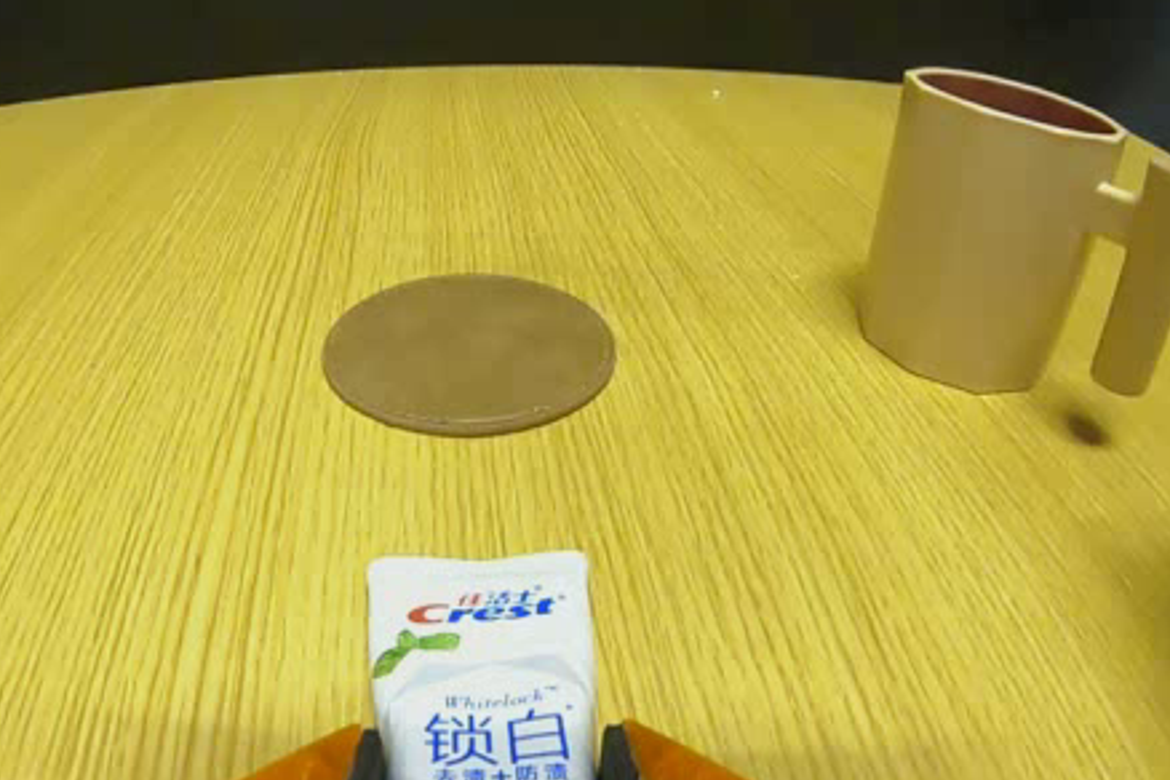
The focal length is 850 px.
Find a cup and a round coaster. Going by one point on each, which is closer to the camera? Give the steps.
Cup: at (1005, 199), depth ≈ 20.4 cm
Round coaster: at (471, 351), depth ≈ 25.7 cm
Depths: 20.4 < 25.7
Answer: cup
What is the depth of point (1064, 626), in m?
0.168
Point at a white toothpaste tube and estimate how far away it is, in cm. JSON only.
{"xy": [482, 626], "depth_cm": 15.4}
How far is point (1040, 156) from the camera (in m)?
0.191
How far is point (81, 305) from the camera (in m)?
0.282
